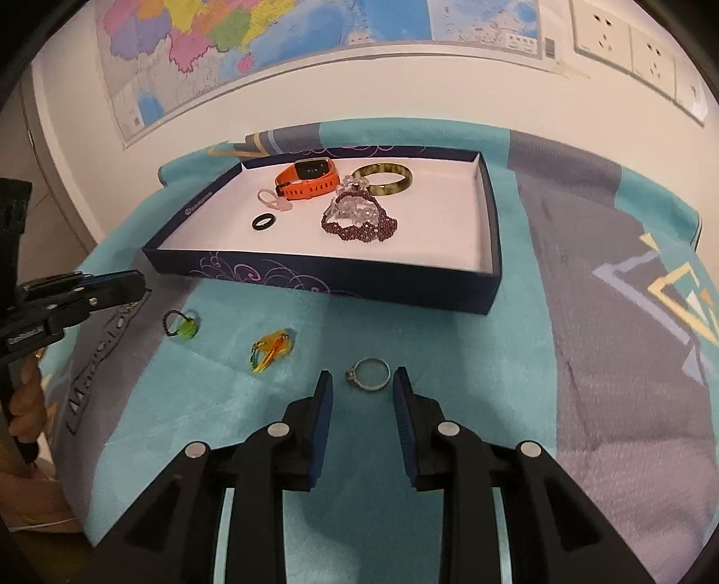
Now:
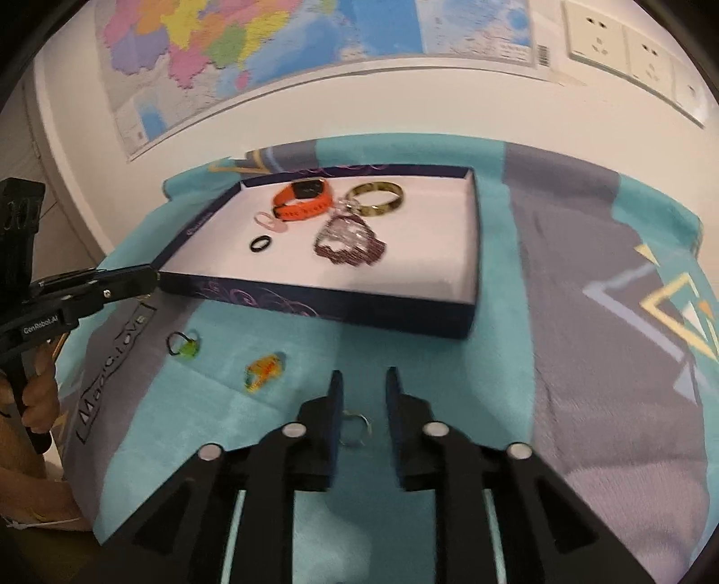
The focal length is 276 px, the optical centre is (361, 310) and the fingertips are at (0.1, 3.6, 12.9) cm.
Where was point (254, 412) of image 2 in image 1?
[260, 393]
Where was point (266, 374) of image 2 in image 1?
[274, 351]
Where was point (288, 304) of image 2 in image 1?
[297, 277]
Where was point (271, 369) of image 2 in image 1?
[280, 345]
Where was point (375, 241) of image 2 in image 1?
[385, 217]
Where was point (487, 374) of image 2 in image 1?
[508, 347]
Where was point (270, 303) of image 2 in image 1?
[277, 278]
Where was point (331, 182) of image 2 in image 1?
[337, 163]
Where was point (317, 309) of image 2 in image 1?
[328, 282]
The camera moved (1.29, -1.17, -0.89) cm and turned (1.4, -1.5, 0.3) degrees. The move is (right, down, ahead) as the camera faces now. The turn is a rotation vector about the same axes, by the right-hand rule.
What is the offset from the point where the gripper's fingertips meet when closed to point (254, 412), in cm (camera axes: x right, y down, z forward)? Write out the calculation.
Same point in image 1: (260, 393)
Lens distortion: too large to triangulate
Estimated depth: about 14.3 cm
Right of the camera: about -6.2 cm
Down from the camera: about 5.9 cm
From the fingertips = (right, down, depth) - fingertips = (-6.2, 5.9, 14.3) - (0.1, 3.6, 12.9) = (-6.3, 2.3, 1.4) cm
Is that point where the fingertips would close? no
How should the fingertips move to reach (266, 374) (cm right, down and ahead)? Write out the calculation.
Same point in image 1: (274, 351)
Lens distortion: too large to triangulate
Estimated depth: about 15.0 cm
Right of the camera: about -5.5 cm
Down from the camera: about 3.7 cm
From the fingertips = (right, down, depth) - fingertips = (-5.5, 3.7, 15.0) - (0.1, 3.6, 12.9) = (-5.6, 0.1, 2.1) cm
Is that point where the fingertips would close? no
